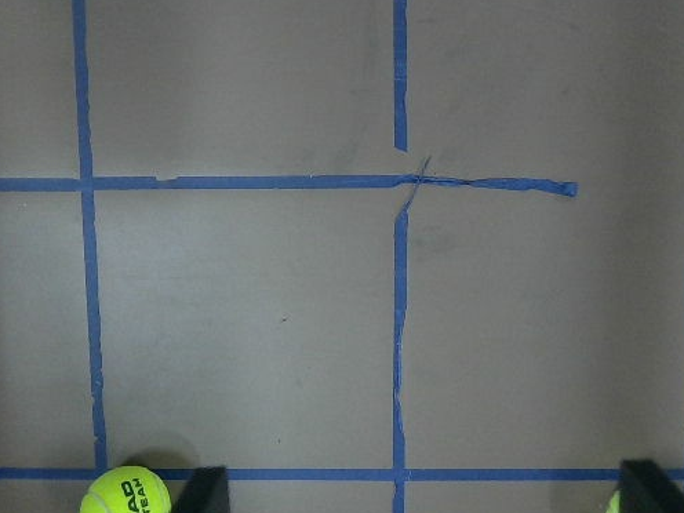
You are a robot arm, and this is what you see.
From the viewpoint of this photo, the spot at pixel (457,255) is 0.500 meters away.
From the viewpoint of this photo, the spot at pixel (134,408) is 0.531 meters away.
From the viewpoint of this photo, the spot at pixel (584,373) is 0.507 meters away.
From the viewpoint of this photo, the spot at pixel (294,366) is 0.519 meters away.
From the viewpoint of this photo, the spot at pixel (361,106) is 0.489 meters away.
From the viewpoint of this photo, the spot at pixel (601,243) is 0.493 meters away.
